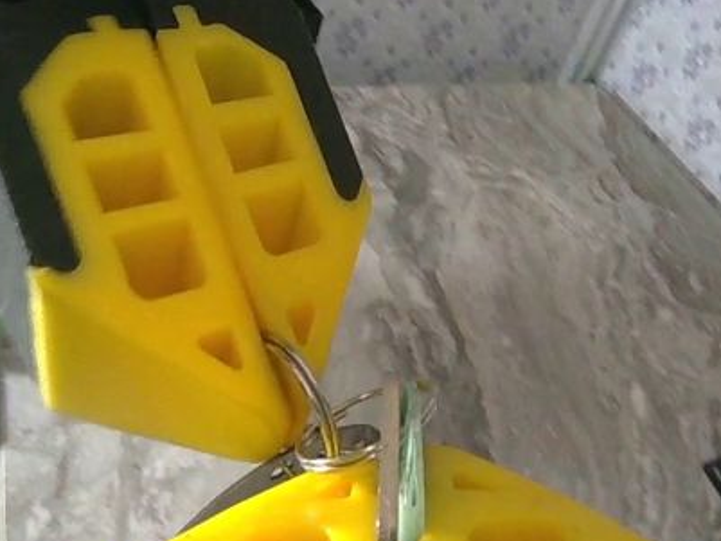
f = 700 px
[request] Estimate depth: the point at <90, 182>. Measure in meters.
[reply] 0.095
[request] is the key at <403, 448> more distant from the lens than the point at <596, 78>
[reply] no
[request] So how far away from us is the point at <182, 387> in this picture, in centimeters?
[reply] 9.5
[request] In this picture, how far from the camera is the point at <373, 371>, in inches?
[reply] 20.6
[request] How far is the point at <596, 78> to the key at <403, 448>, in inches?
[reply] 38.2
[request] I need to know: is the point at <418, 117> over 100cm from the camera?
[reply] no
